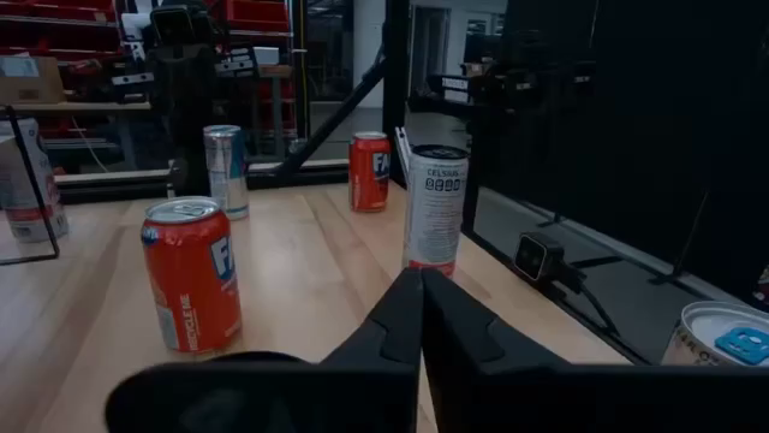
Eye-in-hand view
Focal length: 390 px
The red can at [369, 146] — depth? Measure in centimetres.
59.7 cm
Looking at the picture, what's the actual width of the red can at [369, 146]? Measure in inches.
2.4 in
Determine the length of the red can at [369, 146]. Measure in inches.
5.0 in
